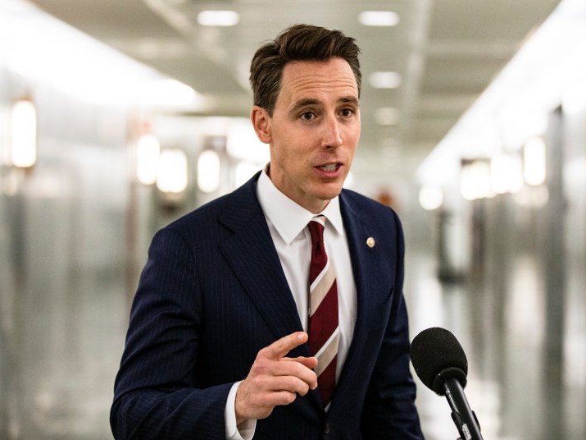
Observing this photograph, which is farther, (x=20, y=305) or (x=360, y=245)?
(x=20, y=305)

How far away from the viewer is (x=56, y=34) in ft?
55.8

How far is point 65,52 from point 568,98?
5.96 m

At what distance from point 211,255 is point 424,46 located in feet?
46.4

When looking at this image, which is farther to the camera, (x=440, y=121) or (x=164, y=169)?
(x=440, y=121)

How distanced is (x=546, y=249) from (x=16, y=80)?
798 centimetres

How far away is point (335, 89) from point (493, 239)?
89.3 ft

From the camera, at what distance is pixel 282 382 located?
2.77 metres

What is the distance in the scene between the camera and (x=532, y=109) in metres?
22.1

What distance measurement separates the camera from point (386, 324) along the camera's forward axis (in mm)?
3777

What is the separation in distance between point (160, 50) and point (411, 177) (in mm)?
47499

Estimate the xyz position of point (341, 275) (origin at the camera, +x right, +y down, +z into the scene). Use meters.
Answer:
(0.12, 0.14, 3.80)

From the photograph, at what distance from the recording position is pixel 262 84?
3736 mm

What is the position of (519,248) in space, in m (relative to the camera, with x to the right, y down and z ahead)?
(3.66, 0.46, 24.33)

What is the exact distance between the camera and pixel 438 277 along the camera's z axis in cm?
3919

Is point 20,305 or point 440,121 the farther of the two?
point 440,121

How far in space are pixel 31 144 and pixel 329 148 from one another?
36.7ft

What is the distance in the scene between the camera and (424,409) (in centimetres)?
1234

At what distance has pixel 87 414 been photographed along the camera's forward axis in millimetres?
11883

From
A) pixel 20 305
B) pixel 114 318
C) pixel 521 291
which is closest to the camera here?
pixel 20 305

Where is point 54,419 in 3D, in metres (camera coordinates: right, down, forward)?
(-1.85, 1.55, 11.68)

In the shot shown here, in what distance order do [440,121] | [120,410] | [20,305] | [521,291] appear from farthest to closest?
[440,121] > [521,291] > [20,305] > [120,410]

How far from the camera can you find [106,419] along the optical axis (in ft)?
37.9
